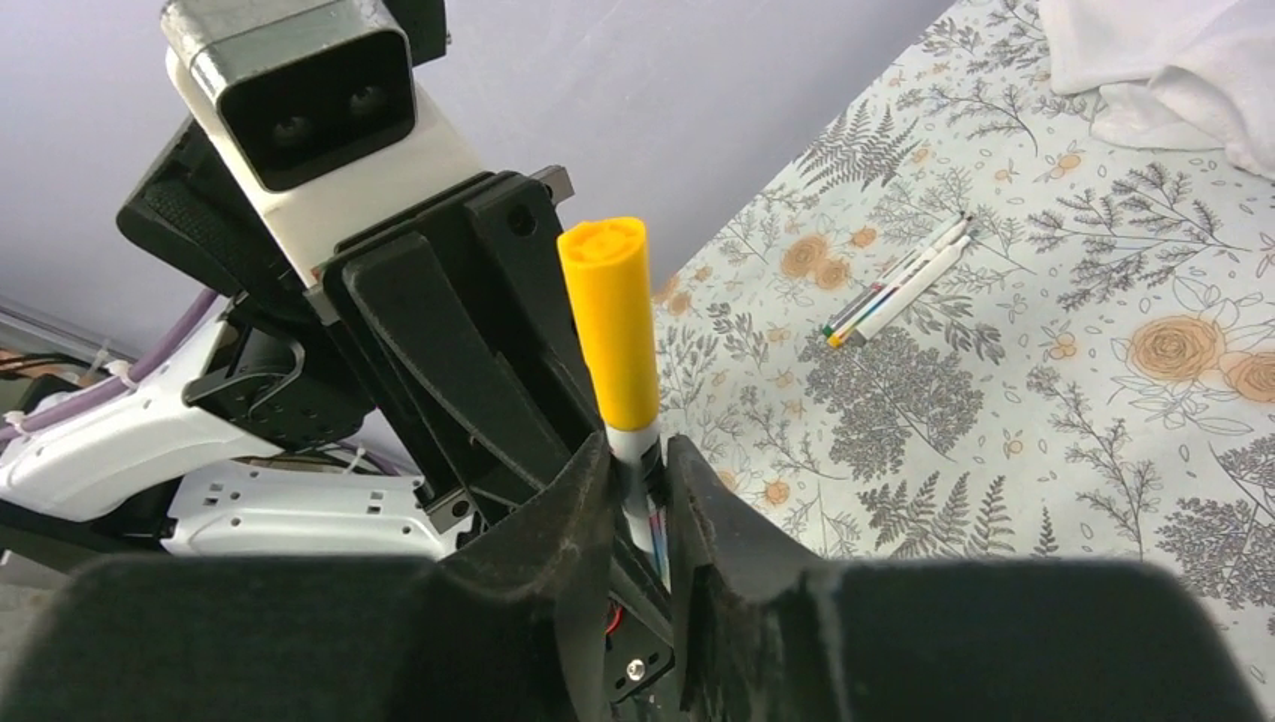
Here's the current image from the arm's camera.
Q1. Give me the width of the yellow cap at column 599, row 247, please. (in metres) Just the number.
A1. 0.011

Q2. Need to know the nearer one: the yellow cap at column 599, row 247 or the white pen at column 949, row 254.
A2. yellow cap

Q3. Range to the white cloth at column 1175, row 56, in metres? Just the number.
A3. 0.355

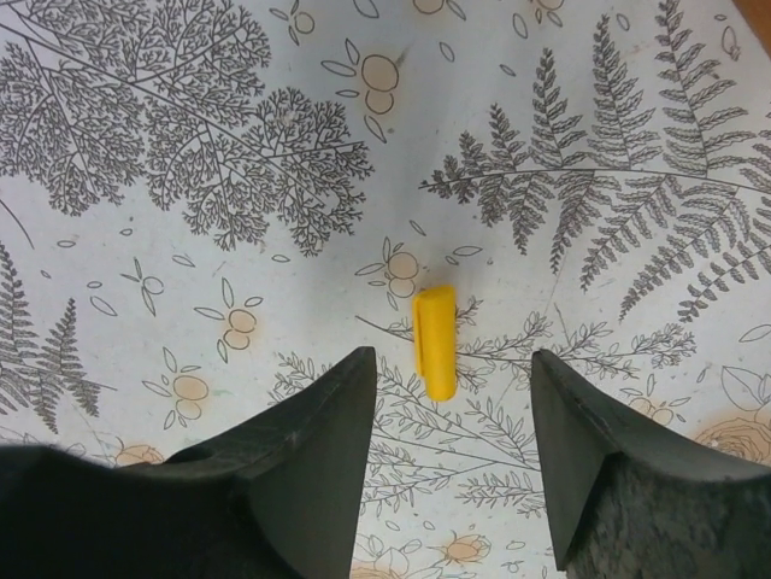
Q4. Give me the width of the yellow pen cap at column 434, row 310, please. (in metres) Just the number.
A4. 0.014

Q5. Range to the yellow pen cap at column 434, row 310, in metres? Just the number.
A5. 0.172

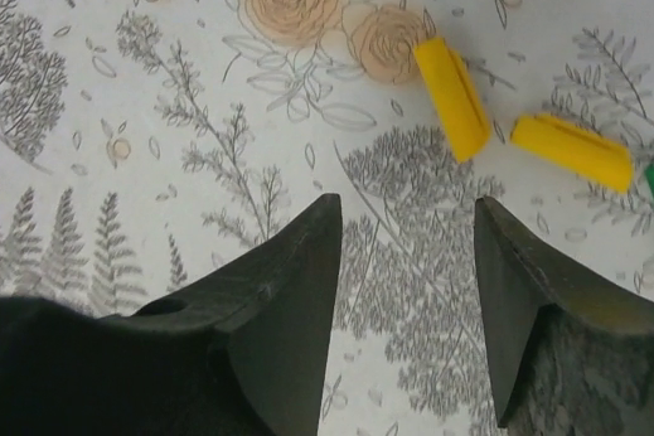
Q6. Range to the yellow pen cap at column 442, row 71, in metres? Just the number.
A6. 0.182

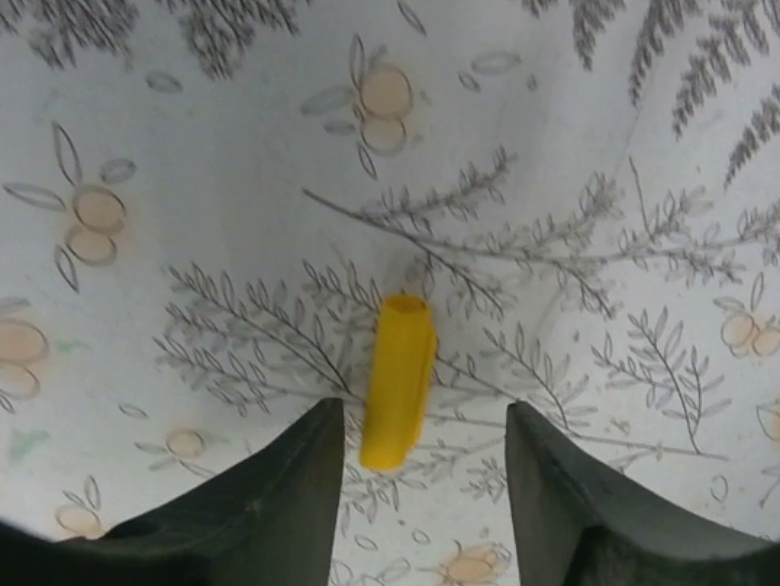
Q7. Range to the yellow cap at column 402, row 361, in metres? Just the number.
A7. 0.140

